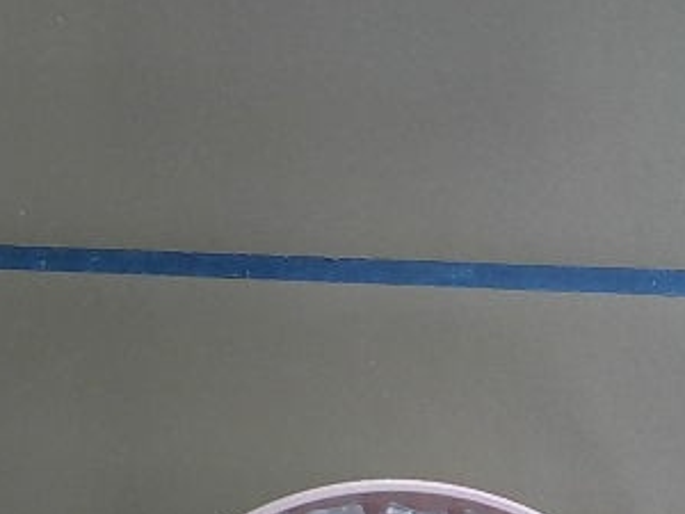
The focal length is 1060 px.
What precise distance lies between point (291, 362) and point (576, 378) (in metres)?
0.11

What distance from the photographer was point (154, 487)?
0.41 m

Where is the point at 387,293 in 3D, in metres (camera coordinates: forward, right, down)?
(0.418, 0.017, 0.014)

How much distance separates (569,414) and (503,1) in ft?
0.54

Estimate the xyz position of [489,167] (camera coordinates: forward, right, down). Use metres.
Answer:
(0.420, 0.058, -0.035)

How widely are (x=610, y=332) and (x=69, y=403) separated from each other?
21.5 cm

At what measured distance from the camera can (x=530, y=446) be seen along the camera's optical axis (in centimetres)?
41.3

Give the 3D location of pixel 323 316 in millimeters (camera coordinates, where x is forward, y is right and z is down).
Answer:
(418, -8, 24)

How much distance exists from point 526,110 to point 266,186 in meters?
0.11

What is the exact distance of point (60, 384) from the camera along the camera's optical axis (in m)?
0.42

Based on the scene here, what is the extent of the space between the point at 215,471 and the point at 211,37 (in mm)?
174

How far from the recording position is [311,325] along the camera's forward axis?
1.370 feet

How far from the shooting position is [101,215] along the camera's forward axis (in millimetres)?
422

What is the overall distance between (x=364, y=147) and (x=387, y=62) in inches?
1.38

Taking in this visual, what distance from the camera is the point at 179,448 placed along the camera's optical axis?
416 mm

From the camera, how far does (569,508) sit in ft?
1.35

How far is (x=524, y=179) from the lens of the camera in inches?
16.52

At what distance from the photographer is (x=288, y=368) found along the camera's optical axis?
417mm
